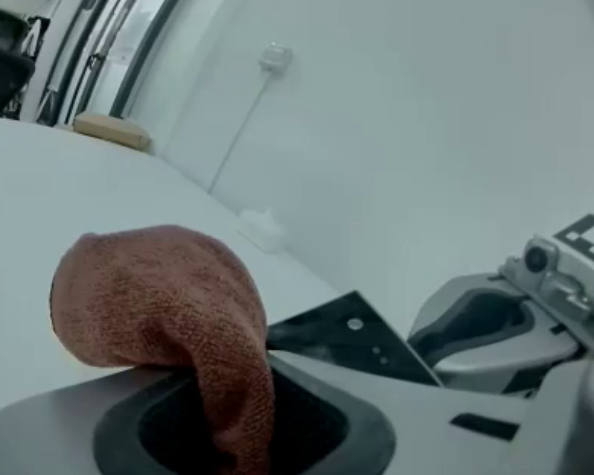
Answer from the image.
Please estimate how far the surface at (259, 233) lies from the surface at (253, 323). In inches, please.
16.1
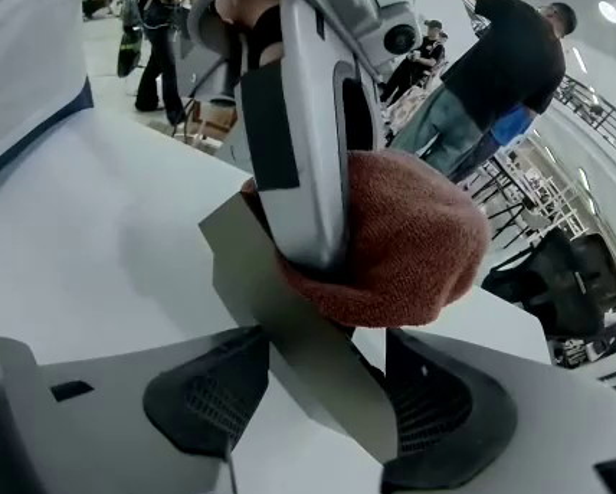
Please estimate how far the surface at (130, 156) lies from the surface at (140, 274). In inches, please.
5.6
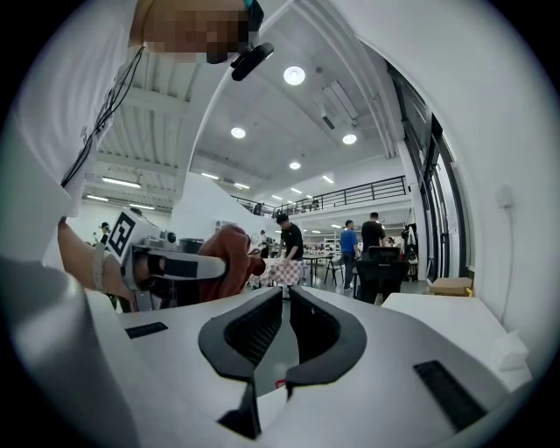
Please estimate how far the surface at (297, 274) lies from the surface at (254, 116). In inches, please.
203.0
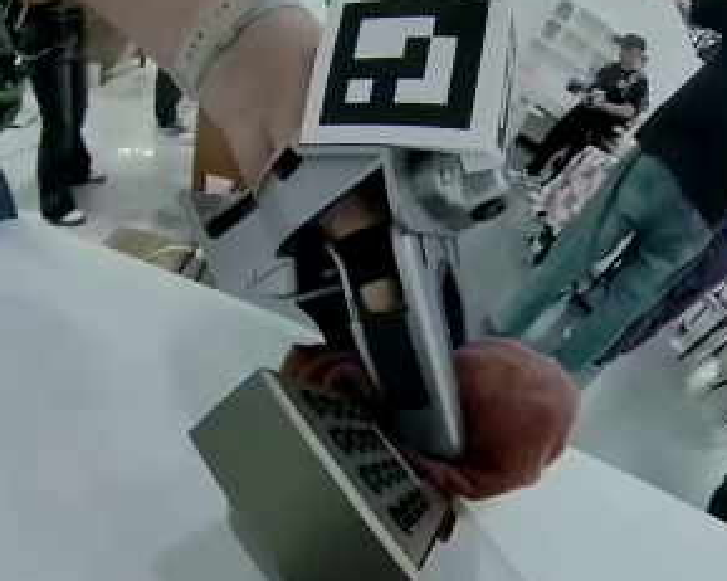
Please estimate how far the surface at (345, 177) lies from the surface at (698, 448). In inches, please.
119.9
